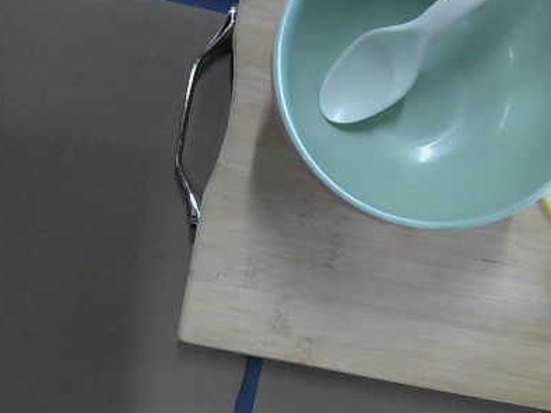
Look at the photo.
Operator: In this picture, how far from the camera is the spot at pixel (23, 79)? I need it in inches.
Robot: about 13.4 inches
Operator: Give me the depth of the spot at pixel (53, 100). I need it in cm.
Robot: about 34.0 centimeters
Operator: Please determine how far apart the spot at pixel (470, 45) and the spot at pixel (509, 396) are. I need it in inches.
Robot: about 7.3 inches
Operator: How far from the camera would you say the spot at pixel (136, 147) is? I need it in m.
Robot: about 0.343 meters
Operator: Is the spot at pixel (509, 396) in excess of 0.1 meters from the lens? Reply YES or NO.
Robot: YES
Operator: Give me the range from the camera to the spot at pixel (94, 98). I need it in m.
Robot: about 0.342 meters
